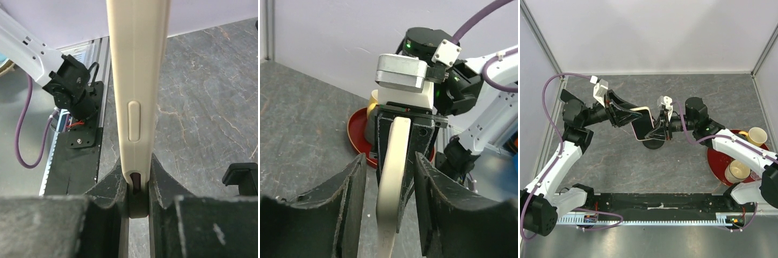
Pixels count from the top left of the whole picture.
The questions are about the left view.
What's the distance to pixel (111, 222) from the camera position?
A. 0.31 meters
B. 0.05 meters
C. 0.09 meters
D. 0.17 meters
B
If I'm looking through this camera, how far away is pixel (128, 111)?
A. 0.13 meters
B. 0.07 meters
B
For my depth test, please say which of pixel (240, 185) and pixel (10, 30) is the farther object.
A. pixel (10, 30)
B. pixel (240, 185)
A
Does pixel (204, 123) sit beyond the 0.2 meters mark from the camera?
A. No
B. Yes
B
